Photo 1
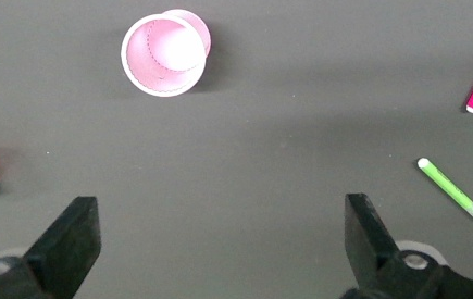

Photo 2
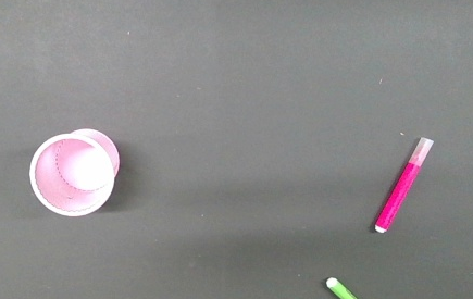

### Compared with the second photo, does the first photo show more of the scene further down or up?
Down.

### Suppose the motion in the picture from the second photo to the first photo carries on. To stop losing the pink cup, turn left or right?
Right.

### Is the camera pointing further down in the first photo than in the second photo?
Yes.

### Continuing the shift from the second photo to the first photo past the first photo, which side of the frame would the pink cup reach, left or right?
Right.

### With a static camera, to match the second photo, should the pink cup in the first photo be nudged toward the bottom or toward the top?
Toward the bottom.

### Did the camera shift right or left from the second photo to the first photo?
Left.

